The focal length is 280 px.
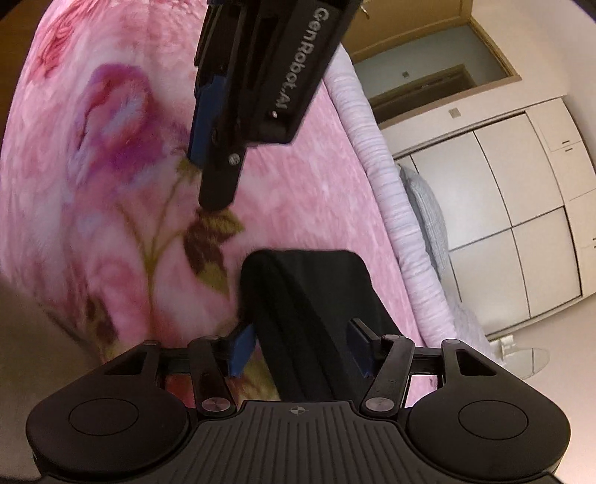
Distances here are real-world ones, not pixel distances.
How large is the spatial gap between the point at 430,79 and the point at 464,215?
203.7cm

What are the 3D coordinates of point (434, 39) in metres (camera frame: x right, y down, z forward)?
(1.722, -2.782, 2.375)

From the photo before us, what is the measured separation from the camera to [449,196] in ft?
6.507

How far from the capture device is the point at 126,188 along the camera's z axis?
11.2 cm

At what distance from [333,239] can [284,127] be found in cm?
27.8

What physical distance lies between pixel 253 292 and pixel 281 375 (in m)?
0.050

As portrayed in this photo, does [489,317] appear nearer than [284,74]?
No

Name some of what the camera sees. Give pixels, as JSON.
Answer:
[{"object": "black cloth", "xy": [317, 305]}]

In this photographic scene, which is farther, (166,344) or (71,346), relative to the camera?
(166,344)

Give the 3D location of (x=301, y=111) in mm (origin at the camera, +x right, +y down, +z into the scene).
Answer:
(1, -45, 77)

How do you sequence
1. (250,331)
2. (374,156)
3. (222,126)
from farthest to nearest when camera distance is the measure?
1. (374,156)
2. (250,331)
3. (222,126)

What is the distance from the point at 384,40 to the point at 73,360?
9.220ft

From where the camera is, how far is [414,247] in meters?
0.839

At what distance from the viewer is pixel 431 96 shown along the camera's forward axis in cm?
284.2

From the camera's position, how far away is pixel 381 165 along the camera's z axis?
0.852 metres

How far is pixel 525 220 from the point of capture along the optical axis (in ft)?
5.657

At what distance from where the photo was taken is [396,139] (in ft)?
6.849

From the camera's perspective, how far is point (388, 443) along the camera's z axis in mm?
45
